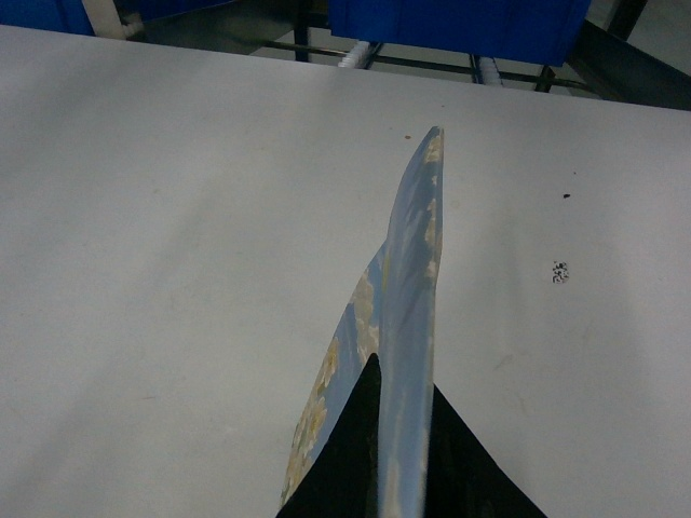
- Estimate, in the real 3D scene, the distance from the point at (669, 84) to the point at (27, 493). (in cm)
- around 76.7 centimetres
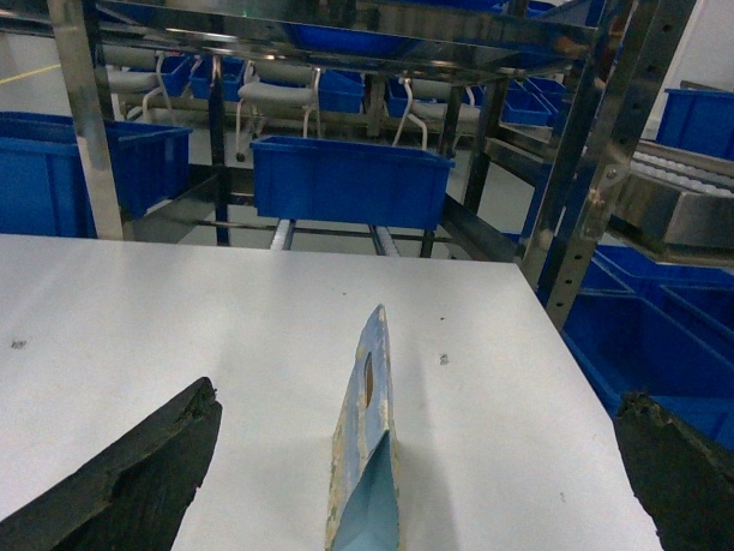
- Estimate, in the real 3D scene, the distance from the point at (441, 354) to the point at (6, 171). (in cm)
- around 69.4 centimetres
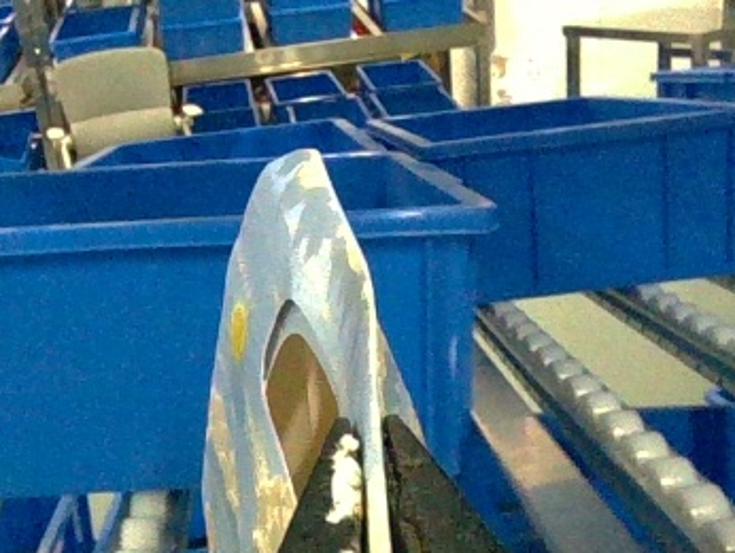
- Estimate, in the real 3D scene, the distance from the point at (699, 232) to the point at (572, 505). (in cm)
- around 42.7 centimetres
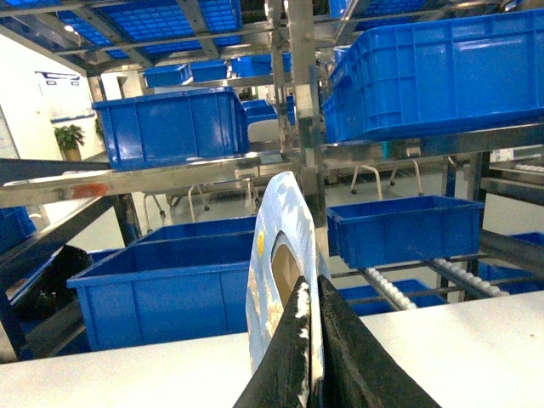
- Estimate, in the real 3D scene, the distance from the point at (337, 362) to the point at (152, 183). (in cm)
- around 58.7 centimetres
